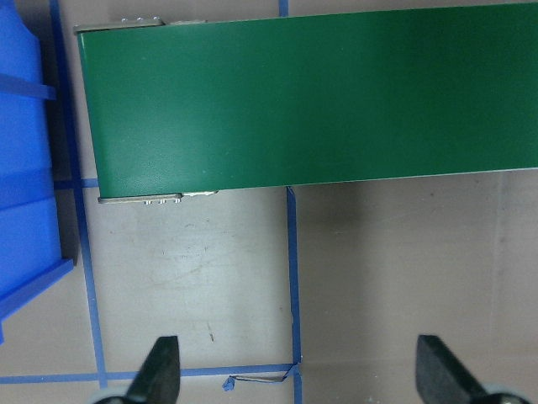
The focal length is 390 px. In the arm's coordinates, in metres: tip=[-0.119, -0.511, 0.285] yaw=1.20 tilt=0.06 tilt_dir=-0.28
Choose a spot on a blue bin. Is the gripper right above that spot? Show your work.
Blue bin: pixel (32, 264)
Spot straight below the gripper: (280, 213)
Offset right in the picture ≈ -0.247 m
Offset up in the picture ≈ -0.035 m
Picture right, in the arm's axes = (cos(yaw), sin(yaw)) = (cos(1.20), sin(1.20)) = (0.362, 0.932)
Picture up, in the arm's axes = (-sin(yaw), cos(yaw)) = (-0.932, 0.362)
Move = offset right · picture right + offset up · picture up = -0.247 · (0.362, 0.932) + (-0.035) · (-0.932, 0.362) = (-0.057, -0.243) m
Target = tip + move = (-0.119, -0.511) + (-0.057, -0.243) = (-0.176, -0.754) m
Length of the move = √((-0.057)² + (-0.243)²) = 0.250 m
Lined up (within 0.02 m)? 0.250 ≥ 0.02, so no
